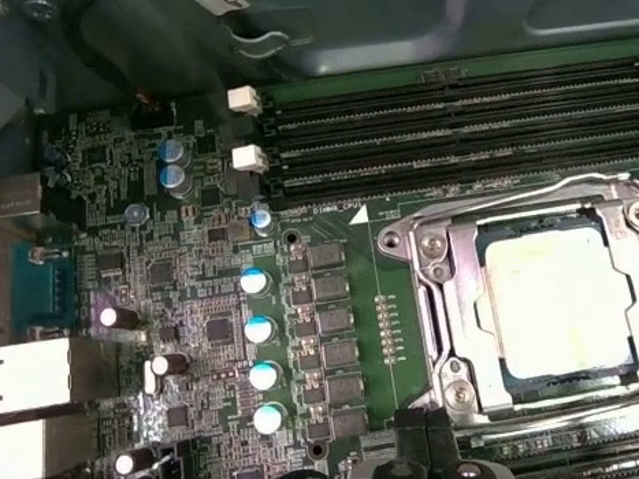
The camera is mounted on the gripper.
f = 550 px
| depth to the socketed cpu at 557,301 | 6.6 inches |
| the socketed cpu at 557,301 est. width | 1.7 inches |
